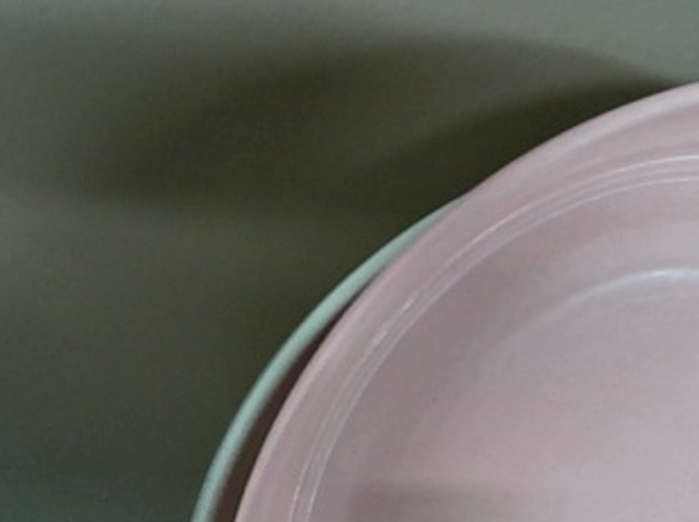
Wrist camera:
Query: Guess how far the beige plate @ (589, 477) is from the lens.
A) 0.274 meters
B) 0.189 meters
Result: B
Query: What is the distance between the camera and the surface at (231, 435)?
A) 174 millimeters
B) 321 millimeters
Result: A
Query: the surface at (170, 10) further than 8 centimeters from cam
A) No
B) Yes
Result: B
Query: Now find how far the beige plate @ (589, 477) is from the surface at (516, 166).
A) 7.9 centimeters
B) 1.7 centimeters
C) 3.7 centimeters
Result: A
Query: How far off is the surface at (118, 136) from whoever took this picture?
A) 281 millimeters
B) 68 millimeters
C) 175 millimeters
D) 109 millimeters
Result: C
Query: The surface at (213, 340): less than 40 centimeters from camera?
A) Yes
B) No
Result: A
